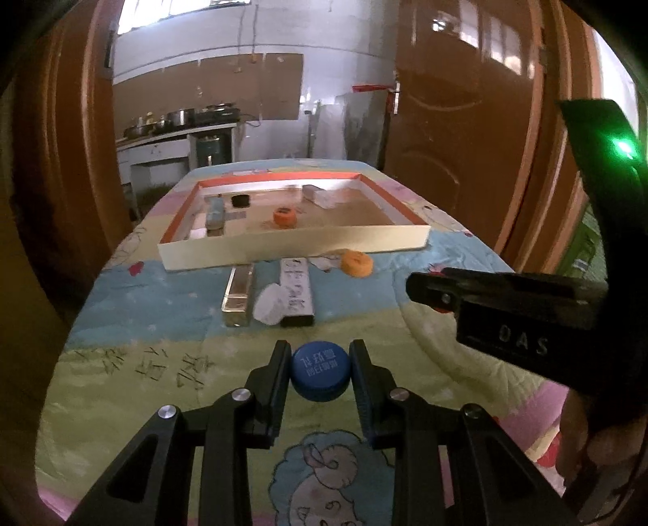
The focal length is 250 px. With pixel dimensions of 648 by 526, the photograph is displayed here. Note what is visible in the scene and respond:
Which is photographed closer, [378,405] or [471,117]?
[378,405]

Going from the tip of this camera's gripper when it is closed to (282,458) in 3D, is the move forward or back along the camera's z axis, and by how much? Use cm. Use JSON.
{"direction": "back", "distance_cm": 2.2}

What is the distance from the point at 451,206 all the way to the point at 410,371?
76.1 centimetres

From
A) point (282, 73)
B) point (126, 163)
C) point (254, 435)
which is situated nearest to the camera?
point (254, 435)

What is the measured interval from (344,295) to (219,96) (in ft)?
7.35

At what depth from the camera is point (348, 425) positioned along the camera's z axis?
0.417 ft

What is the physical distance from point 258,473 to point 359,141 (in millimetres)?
1915

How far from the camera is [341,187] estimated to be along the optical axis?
0.44 metres

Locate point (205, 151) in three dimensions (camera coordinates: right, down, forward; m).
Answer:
(-0.840, -0.953, 1.488)

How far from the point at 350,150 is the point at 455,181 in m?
1.23

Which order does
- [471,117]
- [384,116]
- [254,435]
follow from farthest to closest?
[384,116] → [471,117] → [254,435]

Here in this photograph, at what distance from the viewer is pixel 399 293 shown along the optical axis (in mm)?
221

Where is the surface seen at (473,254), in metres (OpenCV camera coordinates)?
(0.210, -0.039, 0.297)

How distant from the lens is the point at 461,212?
0.69 m

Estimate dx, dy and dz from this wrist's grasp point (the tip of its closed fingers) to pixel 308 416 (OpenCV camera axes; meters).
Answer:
(-0.007, 0.043, 0.000)

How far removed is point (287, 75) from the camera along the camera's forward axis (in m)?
1.56

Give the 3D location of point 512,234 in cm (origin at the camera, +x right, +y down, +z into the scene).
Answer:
(52.6, -13.3, 52.6)

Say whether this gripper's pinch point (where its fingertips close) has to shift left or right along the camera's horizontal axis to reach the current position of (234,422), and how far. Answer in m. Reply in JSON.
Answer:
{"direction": "left", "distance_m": 0.026}

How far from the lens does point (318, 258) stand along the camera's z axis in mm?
254

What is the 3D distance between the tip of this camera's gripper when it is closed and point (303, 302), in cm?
6.5

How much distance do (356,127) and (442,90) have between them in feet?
3.85

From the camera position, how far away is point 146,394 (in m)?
0.12

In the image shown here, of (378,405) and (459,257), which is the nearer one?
(378,405)

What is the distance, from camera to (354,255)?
0.24 metres

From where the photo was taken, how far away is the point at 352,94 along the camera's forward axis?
5.024 ft

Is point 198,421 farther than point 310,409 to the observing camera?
No

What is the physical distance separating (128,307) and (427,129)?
3.427ft
